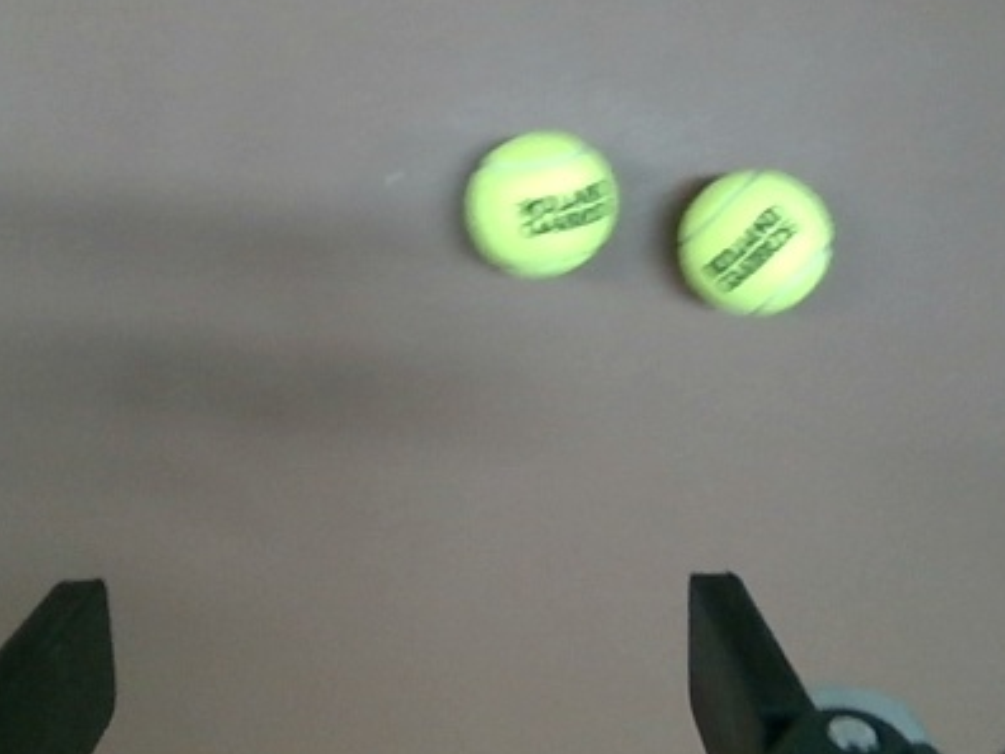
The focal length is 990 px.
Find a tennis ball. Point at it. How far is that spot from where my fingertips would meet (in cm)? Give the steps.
Where the fingertips would meet: pixel (400, 595), depth ≈ 16.4 cm
Tennis ball: pixel (541, 196), depth ≈ 43.9 cm
Ahead = object depth − fingertip depth = 43.9 − 16.4 = 27.5 cm
Right of the fingertips ≈ 4.5 cm
Down from the fingertips ≈ -7.8 cm
Straight-line distance = √(ahead² + right² + down²) = √(27.5² + 4.5² + (-7.8)²) = 28.9 cm
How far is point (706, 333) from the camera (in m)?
0.51
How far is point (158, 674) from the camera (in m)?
0.50
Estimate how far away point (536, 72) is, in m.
0.50
